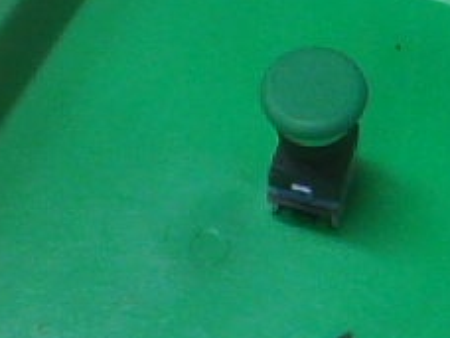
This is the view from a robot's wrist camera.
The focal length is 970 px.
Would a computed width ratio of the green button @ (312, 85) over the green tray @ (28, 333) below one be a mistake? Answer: no
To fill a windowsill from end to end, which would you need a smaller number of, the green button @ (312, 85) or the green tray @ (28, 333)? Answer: the green tray
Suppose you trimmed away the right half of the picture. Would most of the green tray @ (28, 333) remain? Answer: yes
